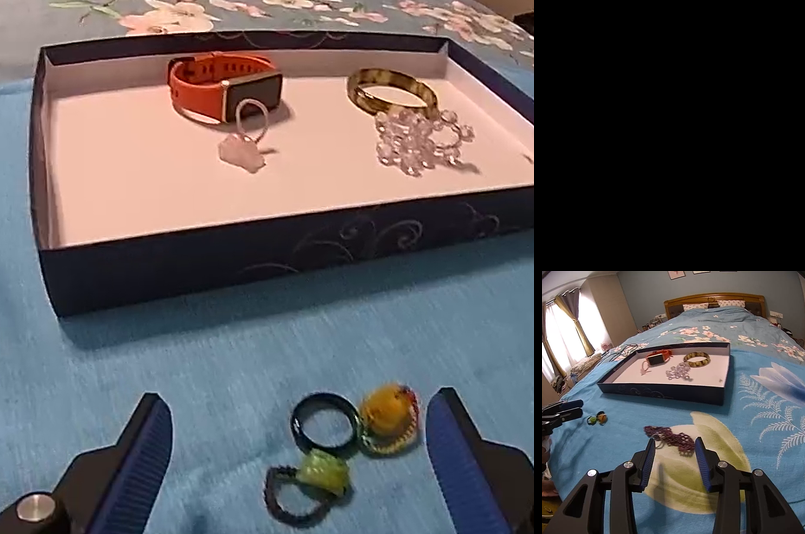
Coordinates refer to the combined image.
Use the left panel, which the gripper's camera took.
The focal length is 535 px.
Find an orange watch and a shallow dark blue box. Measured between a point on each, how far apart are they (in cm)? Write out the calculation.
Orange watch: at (223, 89), depth ≈ 27.0 cm
Shallow dark blue box: at (319, 262), depth ≈ 21.2 cm
Difference across the image ≈ 10.3 cm
Depth difference = 27.0 − 21.2 = 5.8 cm
Distance = √(difference across the image² + depth difference²) = √(10.3² + 5.8²) = 11.8 cm
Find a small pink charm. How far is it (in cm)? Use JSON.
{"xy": [245, 145], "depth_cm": 26.6}
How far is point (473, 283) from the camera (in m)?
0.226
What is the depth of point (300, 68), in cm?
34.6
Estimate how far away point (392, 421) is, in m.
0.161
